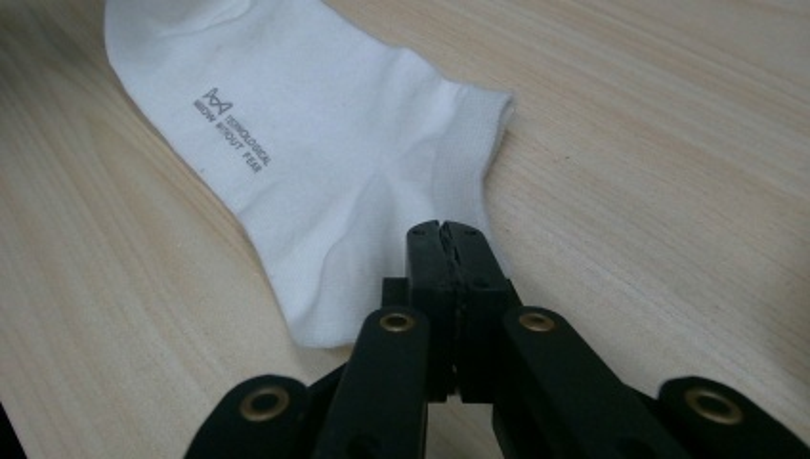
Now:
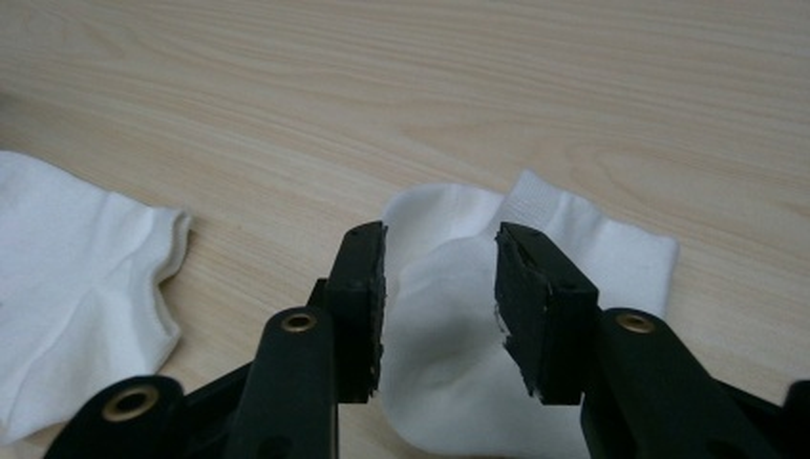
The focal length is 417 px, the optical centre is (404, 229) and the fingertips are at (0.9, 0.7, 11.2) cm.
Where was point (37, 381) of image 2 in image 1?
[340, 280]
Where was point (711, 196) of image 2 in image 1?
out of view
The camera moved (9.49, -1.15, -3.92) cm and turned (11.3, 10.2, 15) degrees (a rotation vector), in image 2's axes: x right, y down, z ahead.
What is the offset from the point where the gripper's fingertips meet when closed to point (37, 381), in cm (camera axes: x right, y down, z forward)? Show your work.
Match in image 1: (340, 280)
Lens distortion: small
With the camera's turn undone = (340, 280) rotated by (-11.3, -10.2, -15) degrees = (285, 397)
Disparity in x = 285 − 37 = 248 px
Pixels from centre = 285 − 404 = -119 px
Depth = (focal length × move right − pixels from centre × move ahead) ÷ disparity = (417 × 9.49 − (-119) × (-3.92)) ÷ 248 = (3957.33 − 466.48) ÷ 248 = 3490.85 ÷ 248 = 14.1 cm
Right of the camera = (x − centre x) × depth ÷ focal length = (37 − 404) × 14.1 ÷ 417 = -12.4 cm
Down from the camera = (y − centre y) × depth ÷ focal length = (381 − 229) × 14.1 ÷ 417 = 5.1 cm
From the fingertips = (right, down, depth) − fingertips = (-12.4, 5.1, 14.1) − (0.9, 0.7, 11.2) = (-13.3, 4.4, 2.9) cm
Is that point where the fingertips would close? no
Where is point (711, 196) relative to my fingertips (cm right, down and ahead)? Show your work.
Match in image 1: out of view, so can't triangulate
Depth ≈ 16.3 cm
Right of the camera ≈ 12.2 cm
Down from the camera ≈ -1.3 cm
From the fingertips = (right, down, depth) − fingertips = (12.2, -1.3, 16.3) − (0.9, 0.7, 11.2) = (11.3, -2.0, 5.1) cm
Is that point where the fingertips would close? no
